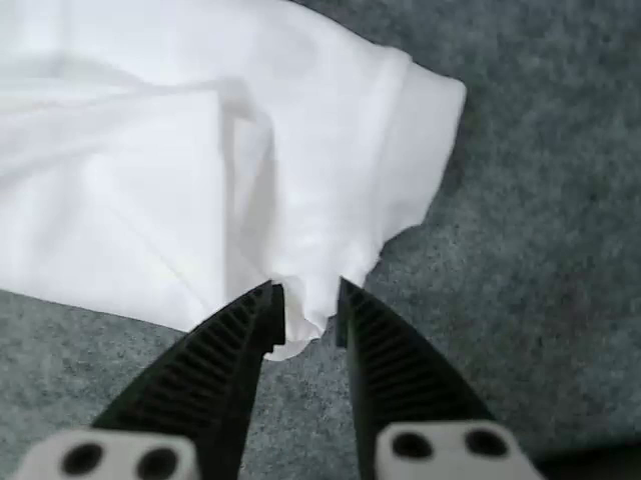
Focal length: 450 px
In the actual world, the point at (471, 147) is how far from the point at (23, 105)?
[A] 26 cm
[B] 15 cm
[C] 46 cm
[D] 80 cm
[B]
what is distance of the point at (471, 147) to the camera
[A] 8 cm
[B] 15 cm
[B]
the camera and the point at (379, 408) less than 4 cm apart?
[A] Yes
[B] No
[B]
i need the depth for the point at (23, 105)
[A] 15 cm
[B] 28 cm
[A]
Give an estimate of the distance between the point at (21, 104) and the point at (604, 118).
[A] 54 cm
[B] 32 cm
[C] 19 cm
[C]
how far between the point at (379, 408) and the point at (52, 95)
[A] 14 cm
[B] 7 cm
[C] 30 cm
[A]
Distance of the point at (21, 104) from the lens?
[A] 15 cm
[B] 29 cm
[A]
